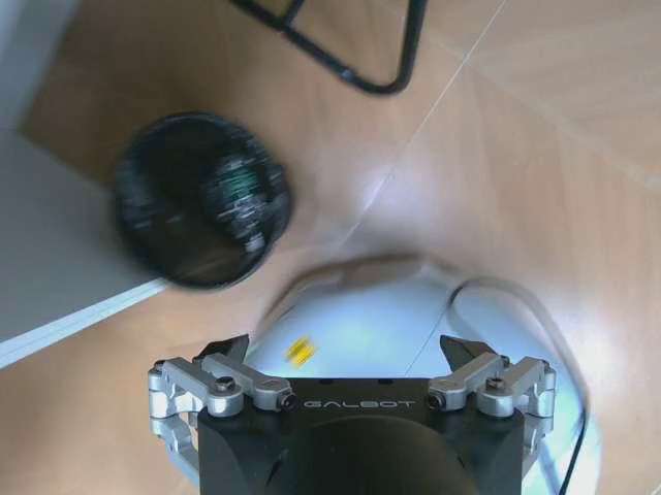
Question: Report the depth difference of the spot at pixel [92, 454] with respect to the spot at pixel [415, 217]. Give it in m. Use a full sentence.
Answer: The front-to-back separation from the spot at pixel [415, 217] back to the spot at pixel [92, 454] is 0.122 metres.

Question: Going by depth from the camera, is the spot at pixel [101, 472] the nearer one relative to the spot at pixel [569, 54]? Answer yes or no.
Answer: No.

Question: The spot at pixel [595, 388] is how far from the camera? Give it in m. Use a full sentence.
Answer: The camera is separated from the spot at pixel [595, 388] by 0.803 metres.

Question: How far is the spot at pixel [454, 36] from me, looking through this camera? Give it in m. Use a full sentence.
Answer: Relative to the camera, the spot at pixel [454, 36] sits at a depth of 0.717 metres.

